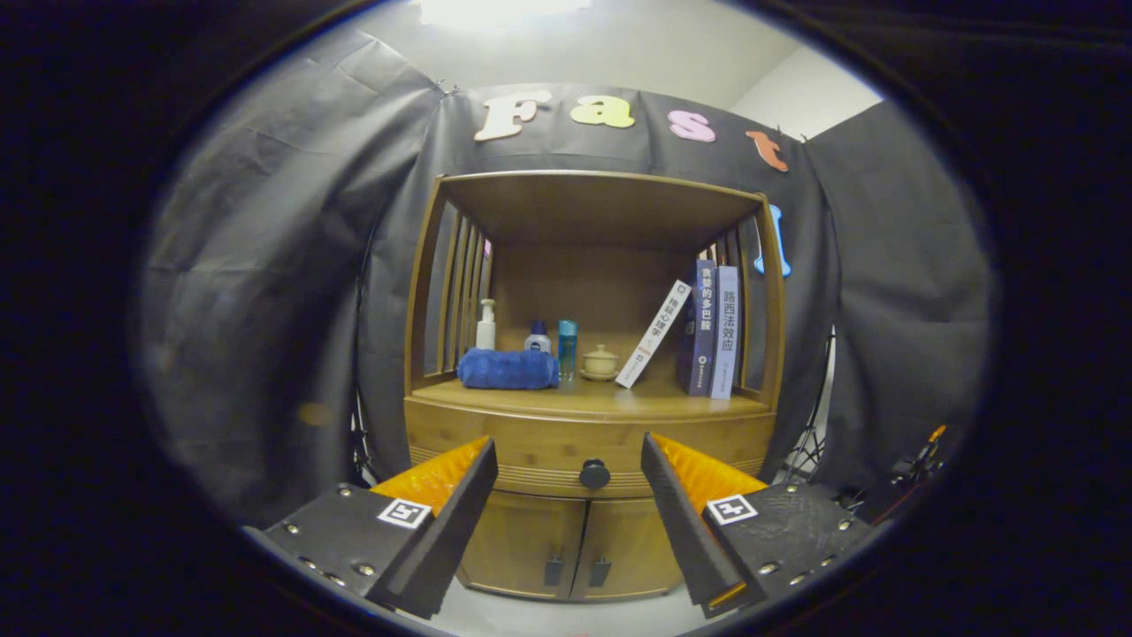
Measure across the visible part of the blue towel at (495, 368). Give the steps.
Real span ≈ 17.0 cm
Edge pixels: (457, 367), (558, 371)
Apparent span = sqrt((558 - 457)^2 + (371 - 367)^2) = 101 px
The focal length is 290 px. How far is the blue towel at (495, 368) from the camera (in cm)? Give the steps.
Depth = focal length * real span / apparent span = 290 * 17.0 / 101 = 48.8 cm
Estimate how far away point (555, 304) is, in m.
0.718
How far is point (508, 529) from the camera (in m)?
0.332
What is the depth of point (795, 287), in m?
0.734
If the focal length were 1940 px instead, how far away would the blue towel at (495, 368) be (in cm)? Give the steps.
Depth = focal length * real span / apparent span = 1940 * 17.0 / 101 = 326.5 cm
